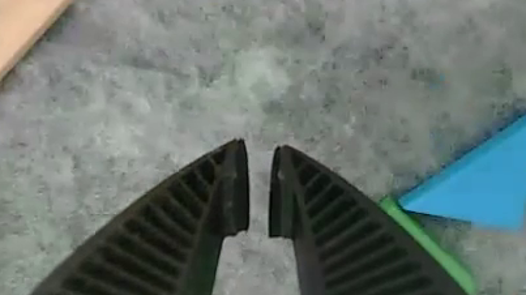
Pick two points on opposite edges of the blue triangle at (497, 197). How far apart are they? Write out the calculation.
Physical size ≈ 2.5 cm
Opposite edges: (467, 151), (517, 226)
Size in the image = √((517 − 467)² + (226 − 151)²) = 90 px
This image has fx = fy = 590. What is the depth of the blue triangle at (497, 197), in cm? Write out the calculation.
Depth = focal length × physical size ÷ size in the image = 590 × 2.5 ÷ 90 = 16.4 cm
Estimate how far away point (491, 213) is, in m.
0.165
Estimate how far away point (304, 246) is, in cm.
9.9
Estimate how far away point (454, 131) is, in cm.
16.8
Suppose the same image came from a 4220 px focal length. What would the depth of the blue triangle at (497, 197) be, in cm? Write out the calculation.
Depth = focal length × physical size ÷ size in the image = 4220 × 2.5 ÷ 90 = 117.2 cm
